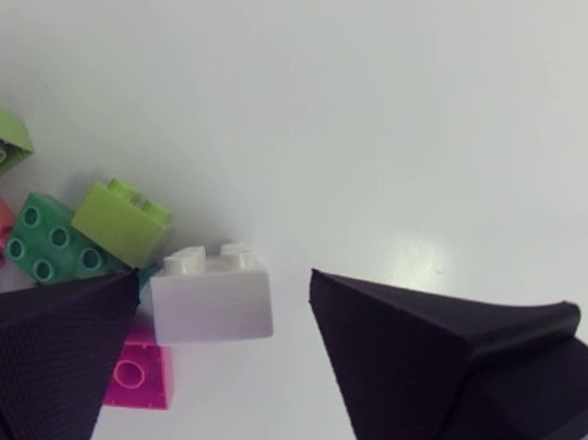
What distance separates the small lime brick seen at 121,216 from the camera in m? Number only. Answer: 0.113
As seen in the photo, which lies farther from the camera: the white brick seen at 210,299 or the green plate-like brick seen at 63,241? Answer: green plate-like brick
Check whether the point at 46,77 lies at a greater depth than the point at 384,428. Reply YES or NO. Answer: YES.
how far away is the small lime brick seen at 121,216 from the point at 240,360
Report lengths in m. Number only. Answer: 0.083
